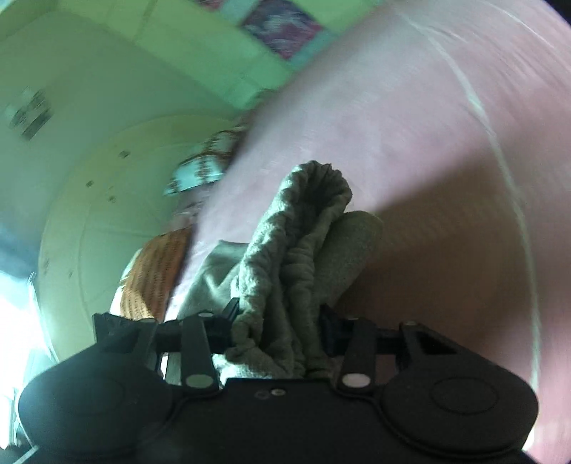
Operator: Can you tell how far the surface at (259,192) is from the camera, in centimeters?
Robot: 57.2
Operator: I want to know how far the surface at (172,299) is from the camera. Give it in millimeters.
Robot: 740
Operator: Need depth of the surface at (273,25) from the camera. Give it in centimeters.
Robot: 131.9
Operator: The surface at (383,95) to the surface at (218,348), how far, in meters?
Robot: 0.418
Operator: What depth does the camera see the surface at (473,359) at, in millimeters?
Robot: 56
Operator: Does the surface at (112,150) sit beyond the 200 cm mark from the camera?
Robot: no
